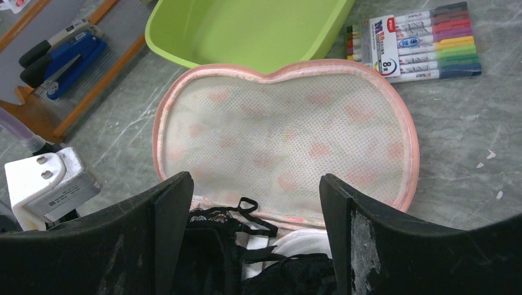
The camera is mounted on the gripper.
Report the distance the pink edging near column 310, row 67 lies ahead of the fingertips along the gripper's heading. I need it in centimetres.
The pink edging near column 310, row 67 is 15.3 centimetres ahead.
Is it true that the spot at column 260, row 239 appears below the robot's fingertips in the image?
Yes.
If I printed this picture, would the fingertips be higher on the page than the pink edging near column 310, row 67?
No.
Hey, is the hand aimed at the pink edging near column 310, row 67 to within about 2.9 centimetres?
no
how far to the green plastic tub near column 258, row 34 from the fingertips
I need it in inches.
13.1 inches from the fingertips.
